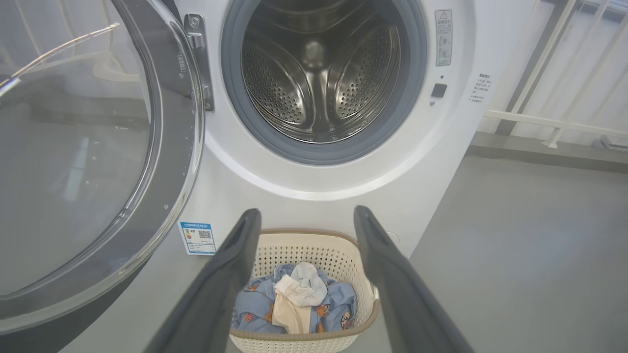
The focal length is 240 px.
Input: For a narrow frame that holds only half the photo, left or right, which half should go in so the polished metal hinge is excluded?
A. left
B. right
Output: B.
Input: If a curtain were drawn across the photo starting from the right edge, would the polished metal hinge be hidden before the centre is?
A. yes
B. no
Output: B.
